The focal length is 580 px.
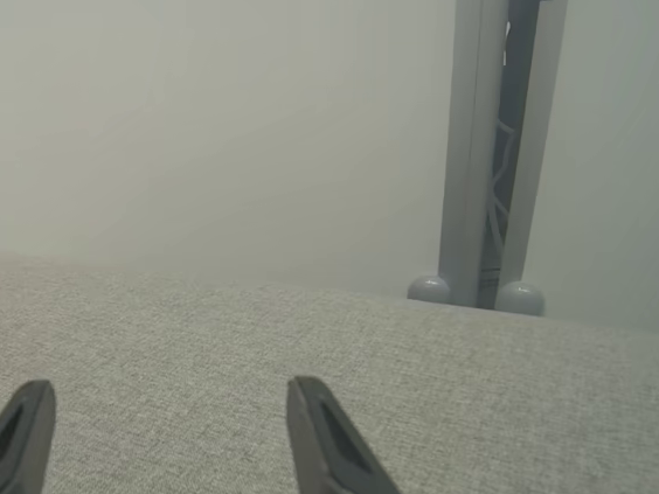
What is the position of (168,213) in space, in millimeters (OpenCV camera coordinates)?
(-192, -44, 695)

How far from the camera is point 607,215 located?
0.543m

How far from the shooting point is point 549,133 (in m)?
0.537

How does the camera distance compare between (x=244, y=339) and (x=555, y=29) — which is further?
(x=555, y=29)

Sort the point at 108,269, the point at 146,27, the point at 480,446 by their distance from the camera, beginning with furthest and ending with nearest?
1. the point at 146,27
2. the point at 108,269
3. the point at 480,446

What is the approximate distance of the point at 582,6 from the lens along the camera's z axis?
0.496m

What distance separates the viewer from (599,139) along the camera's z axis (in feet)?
1.723

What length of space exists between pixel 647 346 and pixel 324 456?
0.237 meters

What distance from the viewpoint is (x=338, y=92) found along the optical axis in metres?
0.569

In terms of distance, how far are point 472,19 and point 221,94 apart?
23.0 centimetres

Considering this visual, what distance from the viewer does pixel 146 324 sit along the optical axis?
0.288 meters

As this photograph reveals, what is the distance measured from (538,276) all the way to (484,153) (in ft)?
0.397

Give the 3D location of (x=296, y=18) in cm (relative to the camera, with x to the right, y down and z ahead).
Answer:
(-3.4, -19.9, 55.5)

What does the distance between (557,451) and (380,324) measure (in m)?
0.110

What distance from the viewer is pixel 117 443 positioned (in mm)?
191

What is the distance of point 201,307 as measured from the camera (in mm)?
310

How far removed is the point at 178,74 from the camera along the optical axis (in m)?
0.616

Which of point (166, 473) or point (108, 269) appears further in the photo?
point (108, 269)

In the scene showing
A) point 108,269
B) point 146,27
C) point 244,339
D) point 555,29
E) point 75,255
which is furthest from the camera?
point 75,255

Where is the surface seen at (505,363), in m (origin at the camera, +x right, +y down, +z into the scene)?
(0.069, 0.048, 0.255)

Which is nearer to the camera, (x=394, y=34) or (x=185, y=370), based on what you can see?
(x=185, y=370)

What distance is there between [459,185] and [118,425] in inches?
16.89

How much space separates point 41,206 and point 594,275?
660mm
